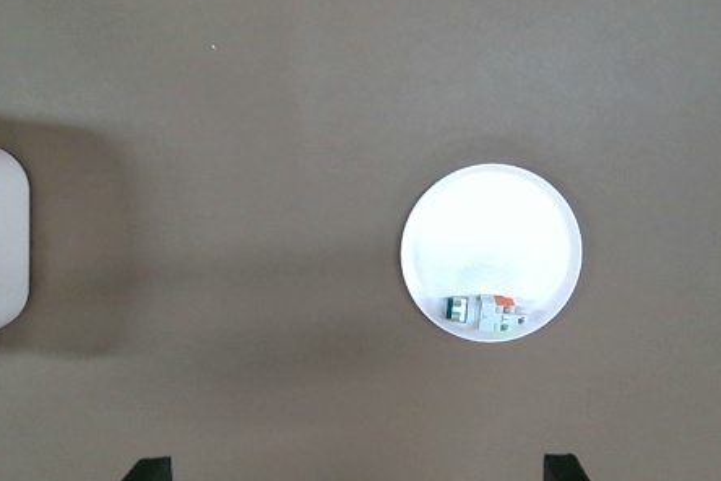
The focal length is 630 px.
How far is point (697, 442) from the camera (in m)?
0.680
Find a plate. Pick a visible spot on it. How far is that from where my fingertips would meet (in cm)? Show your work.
Where the fingertips would meet: at (358, 465), depth ≈ 16.4 cm
Plate: at (491, 229), depth ≈ 65.6 cm
Forward = object depth − fingertip depth = 65.6 − 16.4 = 49.2 cm
Right of the fingertips ≈ 10.6 cm
Down from the fingertips ≈ -6.6 cm
Distance = √(forward² + right² + down²) = √(49.2² + 10.6² + (-6.6)²) = 50.8 cm
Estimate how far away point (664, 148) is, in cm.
64.1
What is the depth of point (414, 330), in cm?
67.8
